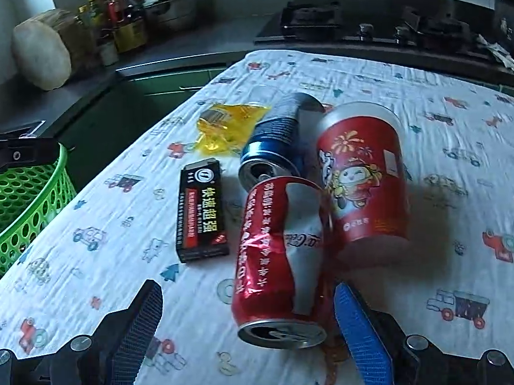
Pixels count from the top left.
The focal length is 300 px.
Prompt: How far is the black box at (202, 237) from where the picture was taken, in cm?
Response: Its depth is about 24.8 centimeters.

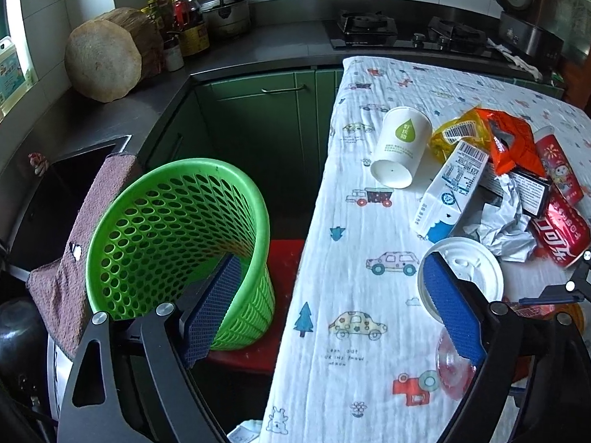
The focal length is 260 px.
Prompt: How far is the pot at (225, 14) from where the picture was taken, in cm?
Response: Its depth is about 74.5 centimeters.

